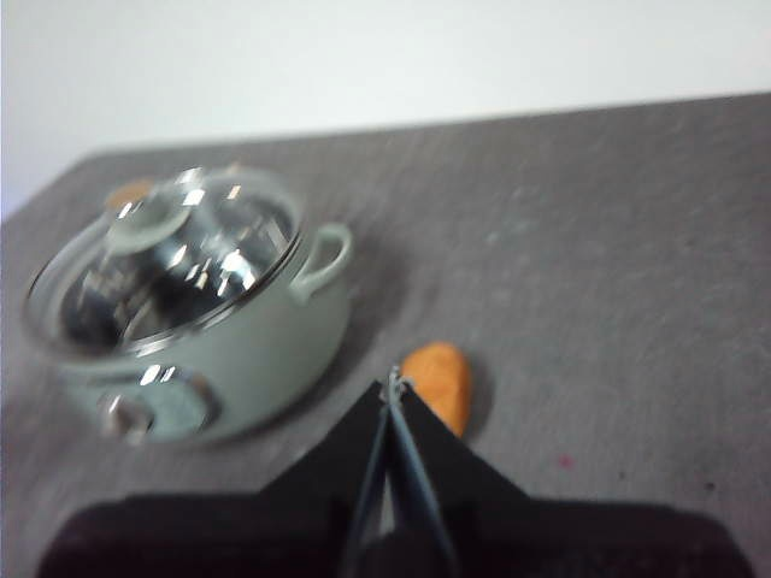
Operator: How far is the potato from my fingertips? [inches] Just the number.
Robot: 10.3
